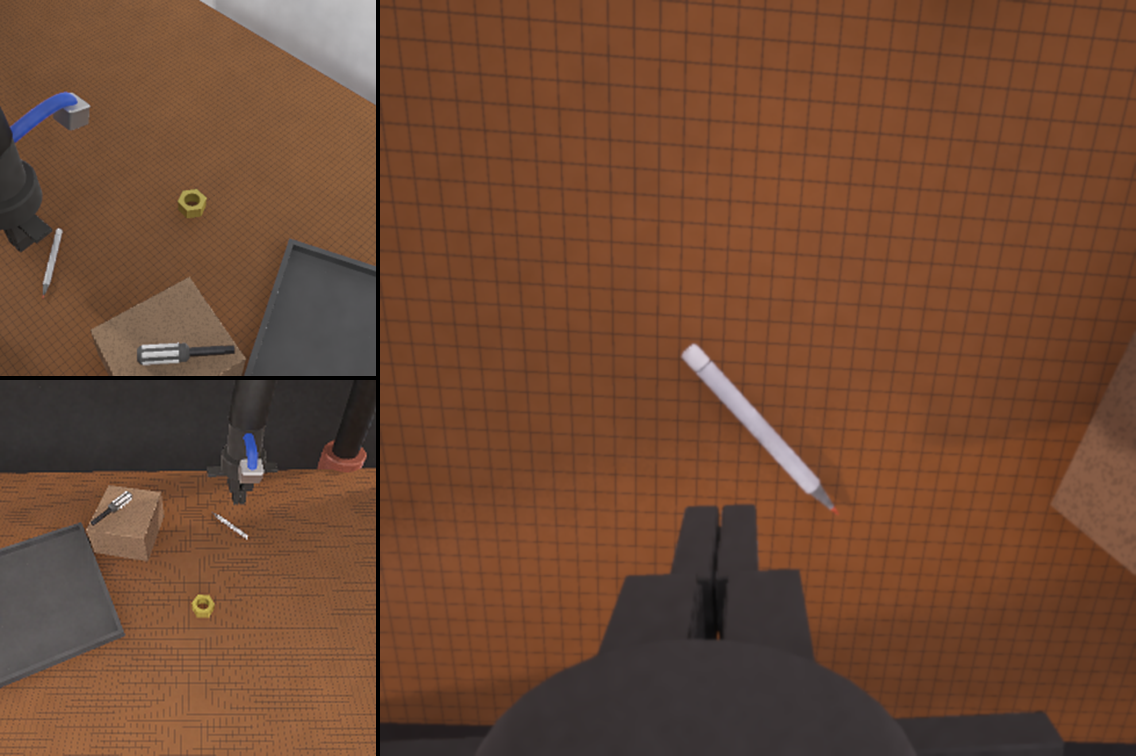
Camera-to-pixel (487, 478) range? Measure in centimeters. 19.4 centimetres
Distance between pixel (1061, 195) and the pen near (756, 422) please
Measure in centimeters. 14.1 centimetres
Check which of pixel (1061, 195) and pixel (999, 659) is farther from the camera. pixel (999, 659)
What depth does the camera see the pen near (756, 422) at? Measure in centimeters. 18.2 centimetres
What depth does the camera see pixel (536, 357) at? Measure in centimeters. 18.1 centimetres
